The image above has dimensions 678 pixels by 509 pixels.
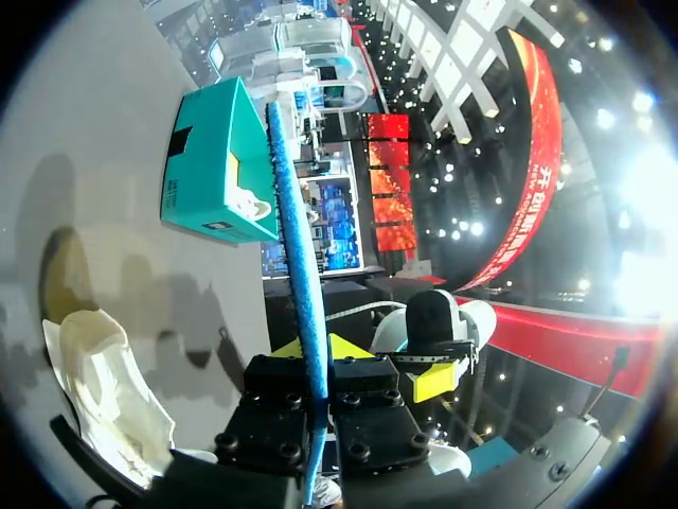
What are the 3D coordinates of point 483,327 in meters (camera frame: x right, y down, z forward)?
(0.257, 0.126, 0.299)

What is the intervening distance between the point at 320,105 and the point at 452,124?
3856mm

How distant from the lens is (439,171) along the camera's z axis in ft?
18.878

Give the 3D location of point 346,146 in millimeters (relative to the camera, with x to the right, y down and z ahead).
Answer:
(507, -3323, 6497)

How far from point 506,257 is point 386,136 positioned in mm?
5190

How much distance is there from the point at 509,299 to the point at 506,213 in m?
1.890

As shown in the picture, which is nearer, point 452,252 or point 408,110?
point 452,252

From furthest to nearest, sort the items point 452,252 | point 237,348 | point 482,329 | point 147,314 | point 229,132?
point 452,252 > point 237,348 > point 229,132 > point 482,329 > point 147,314

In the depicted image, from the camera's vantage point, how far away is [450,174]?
208.52 inches

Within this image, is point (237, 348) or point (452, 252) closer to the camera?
point (237, 348)

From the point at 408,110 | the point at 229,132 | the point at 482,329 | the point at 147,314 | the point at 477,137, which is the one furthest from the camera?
the point at 408,110

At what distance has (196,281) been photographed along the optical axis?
0.419 meters

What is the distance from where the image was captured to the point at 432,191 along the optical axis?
6144mm

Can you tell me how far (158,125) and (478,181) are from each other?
5.889 meters

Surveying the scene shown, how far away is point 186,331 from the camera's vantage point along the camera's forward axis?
35.3 centimetres

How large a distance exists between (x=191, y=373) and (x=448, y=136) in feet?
22.978

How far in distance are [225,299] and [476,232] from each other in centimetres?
561.6

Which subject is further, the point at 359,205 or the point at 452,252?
the point at 359,205

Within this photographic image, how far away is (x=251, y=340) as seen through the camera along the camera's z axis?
69.2cm

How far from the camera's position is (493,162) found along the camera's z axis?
152.04 inches

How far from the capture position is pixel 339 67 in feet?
16.173

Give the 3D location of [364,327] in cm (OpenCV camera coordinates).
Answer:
(39.4, 86.1, 247.7)

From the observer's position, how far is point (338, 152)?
6.500 m
